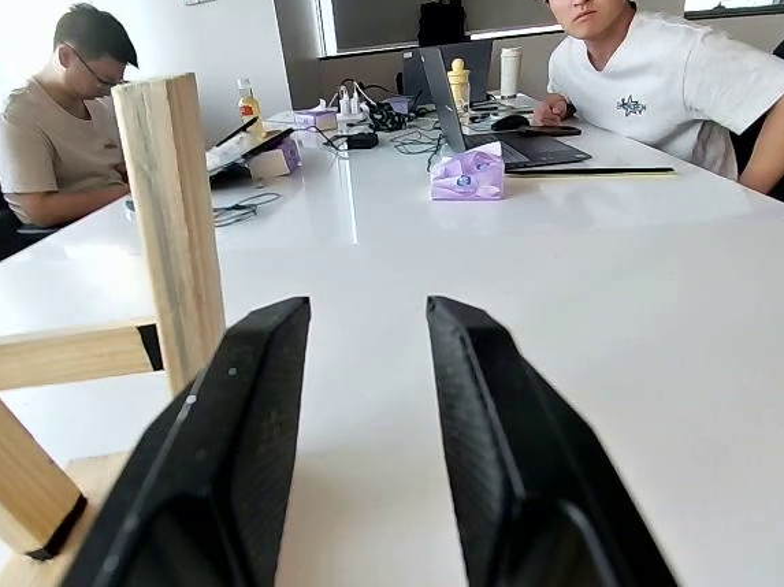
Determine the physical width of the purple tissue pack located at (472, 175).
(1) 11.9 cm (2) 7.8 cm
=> 2
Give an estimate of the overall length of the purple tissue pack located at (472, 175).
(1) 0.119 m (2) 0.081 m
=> 1
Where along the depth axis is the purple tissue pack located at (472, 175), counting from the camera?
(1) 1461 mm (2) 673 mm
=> 2
